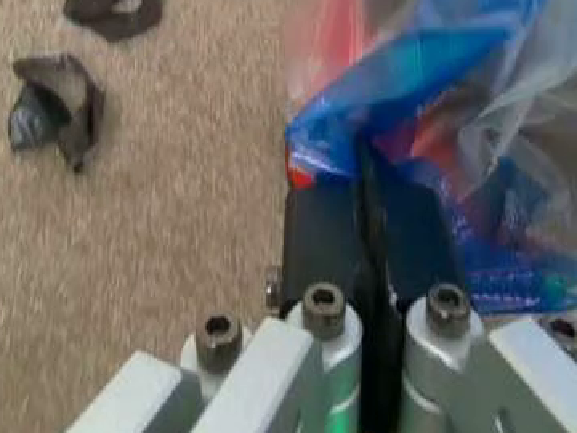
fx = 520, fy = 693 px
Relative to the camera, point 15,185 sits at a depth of 31.8cm.
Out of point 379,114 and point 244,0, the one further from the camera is point 244,0.
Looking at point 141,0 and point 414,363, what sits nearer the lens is point 414,363.
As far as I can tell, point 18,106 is 32.4cm from the camera.
